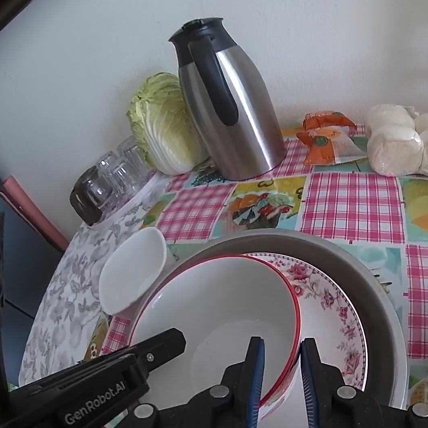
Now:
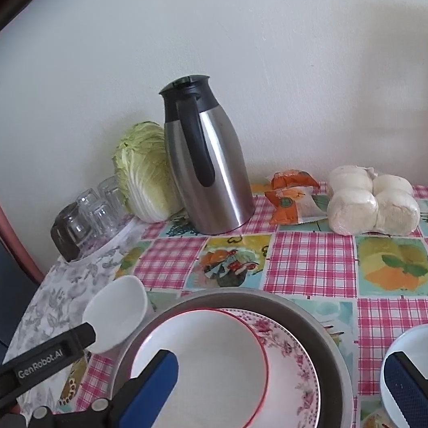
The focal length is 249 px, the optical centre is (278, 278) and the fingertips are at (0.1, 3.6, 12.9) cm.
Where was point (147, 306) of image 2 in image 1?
[166, 257]
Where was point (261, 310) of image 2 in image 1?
[296, 253]
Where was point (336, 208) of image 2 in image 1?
[377, 146]
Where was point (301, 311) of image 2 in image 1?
[344, 254]
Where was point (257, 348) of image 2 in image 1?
[292, 297]
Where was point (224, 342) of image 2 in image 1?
[253, 294]
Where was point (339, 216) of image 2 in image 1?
[381, 153]
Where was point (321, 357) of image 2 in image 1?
[369, 310]
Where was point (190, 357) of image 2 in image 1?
[213, 313]
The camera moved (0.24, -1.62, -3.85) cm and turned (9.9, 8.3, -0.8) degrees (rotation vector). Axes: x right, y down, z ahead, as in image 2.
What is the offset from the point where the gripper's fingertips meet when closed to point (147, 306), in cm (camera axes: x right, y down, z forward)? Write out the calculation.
Same point in image 1: (166, 257)
Lens distortion: too large to triangulate
Estimated depth ≈ 26.3 cm
Right of the camera ≈ -15.5 cm
Down from the camera ≈ 3.2 cm
Offset = (right, down, depth) - fingertips = (-15.5, 3.2, 26.3) - (0.1, 3.6, 12.9) = (-15.6, -0.4, 13.4) cm
Between the fingers? no
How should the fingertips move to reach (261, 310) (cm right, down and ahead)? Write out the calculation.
Same point in image 1: (296, 253)
Lens distortion: small
Without the rotation = (296, 253) rotated by (-9.9, -8.3, 0.8) degrees = (260, 296)
Disparity in y = 296 - 310 = -14 px
Pixels from centre = 296 - 278 = 18 px
Depth = (focal length · move down - pixels from centre · move ahead) / disparity = (249 · (-1.62) - 18 · (-3.85)) / (-14) = (-403.38 - (-69.3)) / (-14) = -334.08 / (-14) = 23.9 cm
Right of the camera = (x - centre x) · depth / focal length = (261 - 278) · 23.9 / 249 = -1.6 cm
Down from the camera = (y - centre y) · depth / focal length = (310 - 278) · 23.9 / 249 = 3.1 cm
Offset = (right, down, depth) - fingertips = (-1.6, 3.1, 23.9) - (0.1, 3.6, 12.9) = (-1.7, -0.5, 11.0) cm
Between the fingers? no
